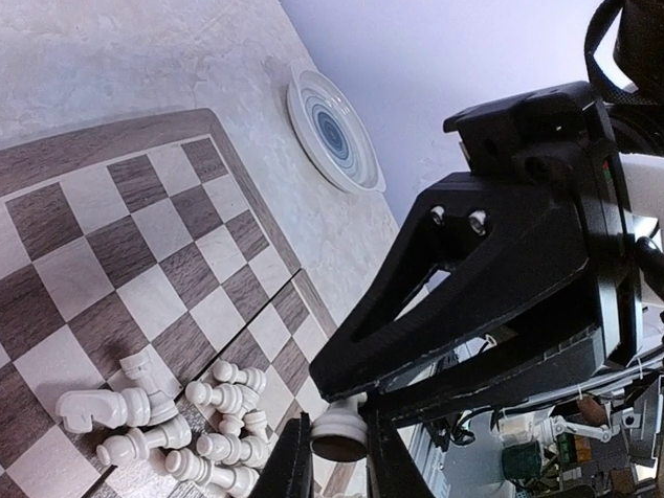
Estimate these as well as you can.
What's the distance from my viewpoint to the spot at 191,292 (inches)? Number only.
7
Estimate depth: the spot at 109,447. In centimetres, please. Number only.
11
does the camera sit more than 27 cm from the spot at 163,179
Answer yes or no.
No.
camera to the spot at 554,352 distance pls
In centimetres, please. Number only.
8
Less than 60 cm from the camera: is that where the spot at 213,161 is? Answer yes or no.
Yes.
